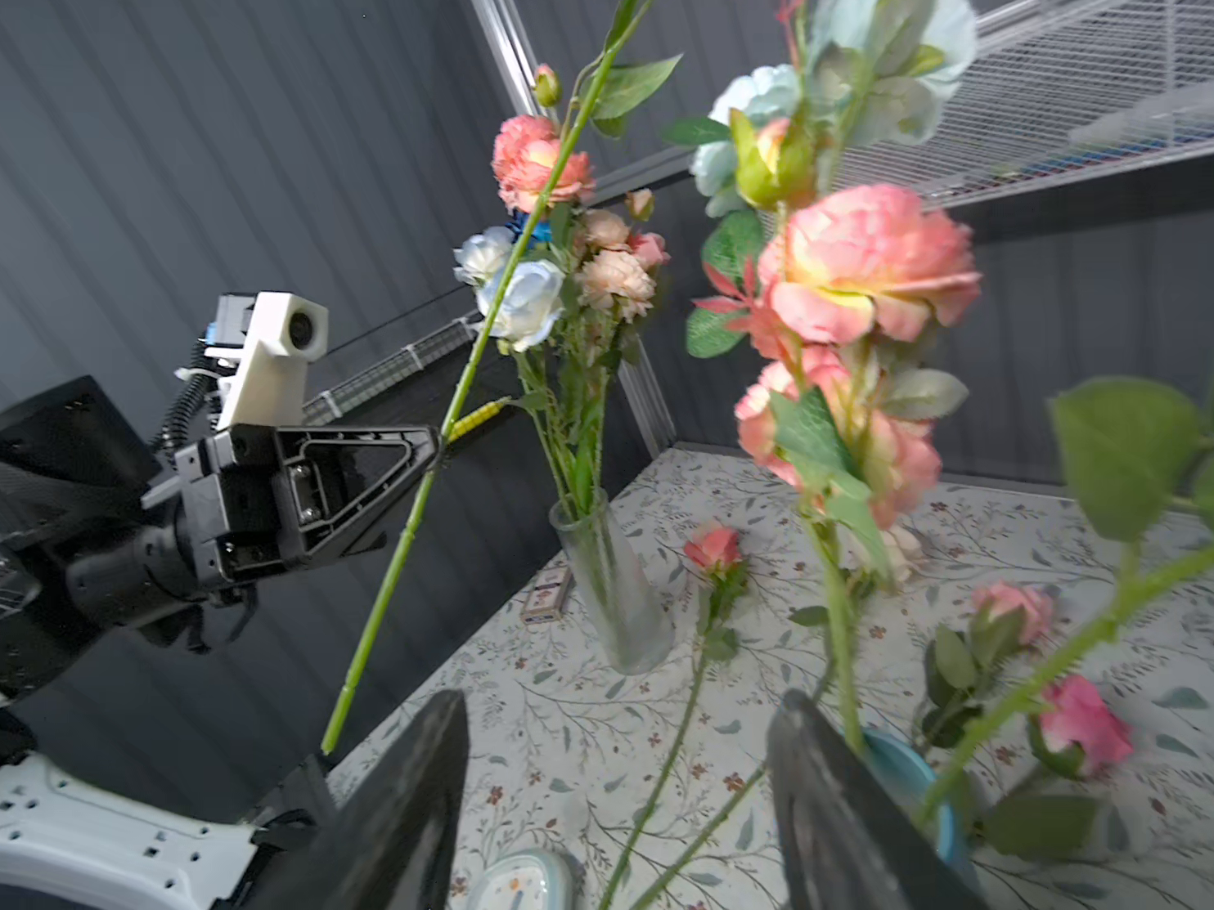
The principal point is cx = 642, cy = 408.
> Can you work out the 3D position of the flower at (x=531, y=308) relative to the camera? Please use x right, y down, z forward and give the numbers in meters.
(-0.070, -0.072, 0.432)
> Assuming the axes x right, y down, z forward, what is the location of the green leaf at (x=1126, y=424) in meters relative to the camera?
(0.116, 0.004, 0.126)
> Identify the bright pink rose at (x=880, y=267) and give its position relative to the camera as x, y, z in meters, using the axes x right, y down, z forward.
(0.086, -0.043, 0.182)
